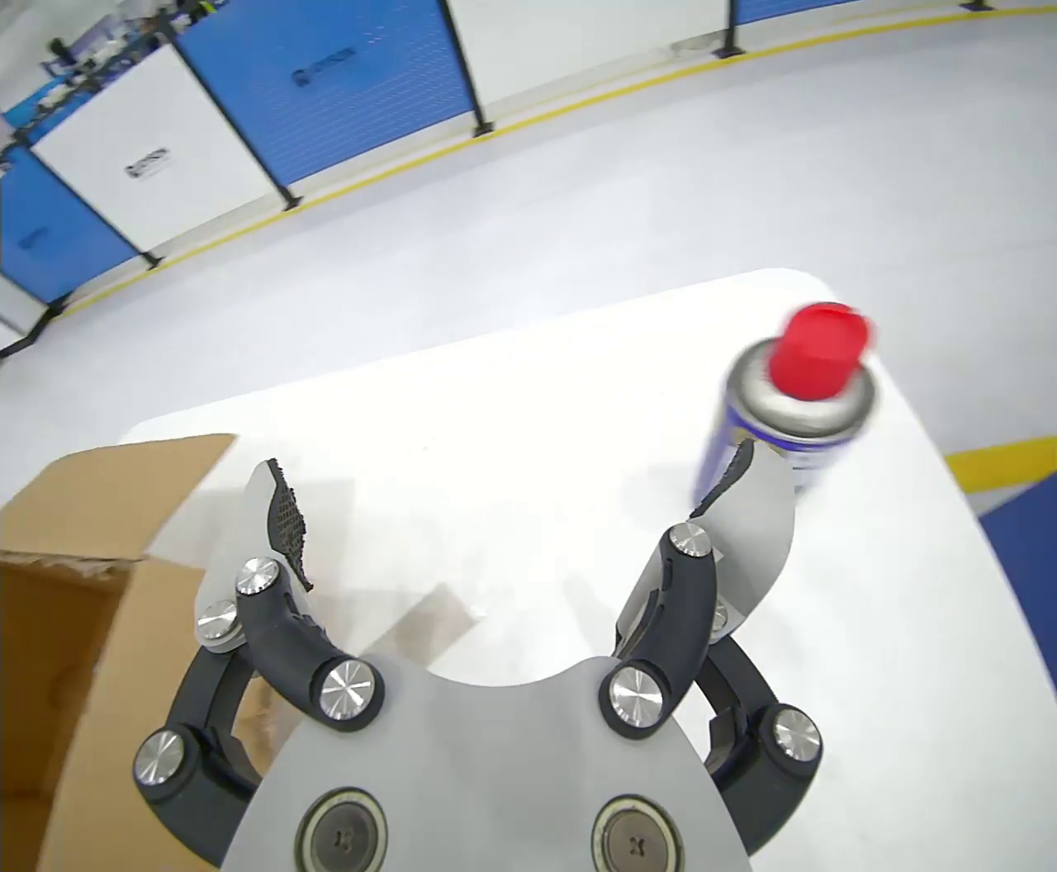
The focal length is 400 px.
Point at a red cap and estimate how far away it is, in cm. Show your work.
Location: (823, 340)
Opposite edges: (791, 396), (846, 306)
Span in pixels = √((846 - 791)² + (396 - 306)²) = 105 px
Physical span ≈ 4.1 cm
Distance = focal length · physical span / span in pixels = 400 · 4.1 / 105 = 15.6 cm
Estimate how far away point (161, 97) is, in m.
2.11
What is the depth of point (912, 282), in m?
1.01
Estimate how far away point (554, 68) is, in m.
2.09
